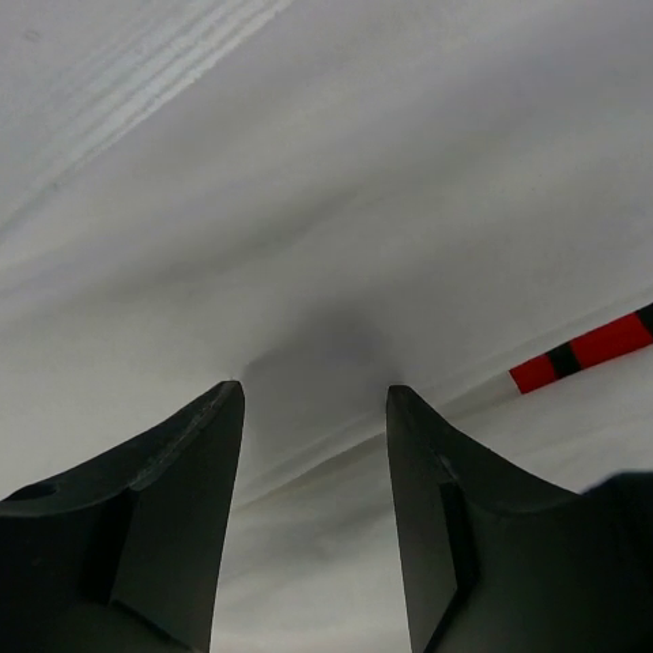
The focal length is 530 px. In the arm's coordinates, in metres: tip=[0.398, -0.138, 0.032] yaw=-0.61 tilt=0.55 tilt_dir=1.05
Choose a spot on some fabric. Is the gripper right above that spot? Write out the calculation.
Fabric: pixel (309, 204)
Where the gripper would land: (312, 384)
Offset right in the image ≈ -0.001 m
Offset up in the image ≈ 0.052 m
Image right, in the arm's axes = (cos(yaw), sin(yaw)) = (cos(-0.61), sin(-0.61)) = (0.820, -0.573)
Image up, in the arm's axes = (-sin(yaw), cos(yaw)) = (0.573, 0.820)
Move = offset right × image right + offset up × image up = -0.001 × (0.820, -0.573) + 0.052 × (0.573, 0.820) = (0.029, 0.043) m
Goal = tip + move = (0.398, -0.138) + (0.029, 0.043) = (0.427, -0.095) m
Length of the move = √(0.029² + 0.043²) = 0.052 m
Lined up (within 0.02 m)? 0.052 ≥ 0.02, so no
